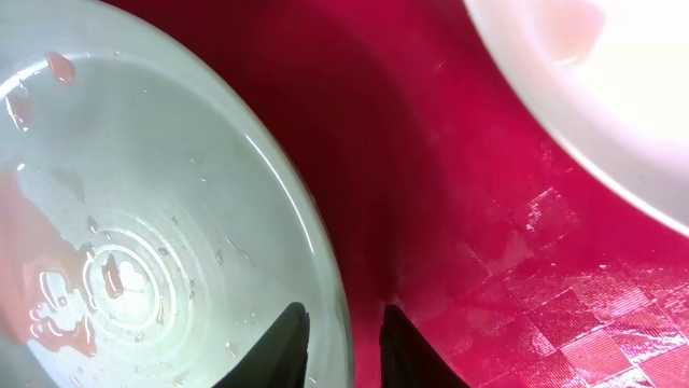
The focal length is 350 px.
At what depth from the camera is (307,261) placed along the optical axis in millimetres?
103

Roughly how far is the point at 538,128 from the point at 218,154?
0.09m

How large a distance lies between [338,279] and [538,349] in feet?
0.19

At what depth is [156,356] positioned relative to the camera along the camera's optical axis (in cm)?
12.9

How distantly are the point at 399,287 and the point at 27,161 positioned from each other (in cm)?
14.3

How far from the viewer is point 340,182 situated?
0.10 m

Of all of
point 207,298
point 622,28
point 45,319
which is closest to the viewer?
point 622,28

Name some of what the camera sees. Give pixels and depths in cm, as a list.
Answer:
- white plate (603, 97): 7.5 cm
- pale green plate (140, 216): 11.8 cm

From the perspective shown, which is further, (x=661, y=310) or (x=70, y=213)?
(x=70, y=213)

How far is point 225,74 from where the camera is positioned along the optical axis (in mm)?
104

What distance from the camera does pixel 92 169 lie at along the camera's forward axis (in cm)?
12.0

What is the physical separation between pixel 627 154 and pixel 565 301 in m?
0.04

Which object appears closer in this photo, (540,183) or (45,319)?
(540,183)

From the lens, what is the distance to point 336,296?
0.10 metres

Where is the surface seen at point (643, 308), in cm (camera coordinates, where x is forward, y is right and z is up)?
(8.4, 7.4, -2.8)

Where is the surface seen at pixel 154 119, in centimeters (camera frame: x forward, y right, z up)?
(10.8, -5.8, 2.3)

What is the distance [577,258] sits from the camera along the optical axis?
0.283 feet

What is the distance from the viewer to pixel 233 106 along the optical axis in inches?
3.97
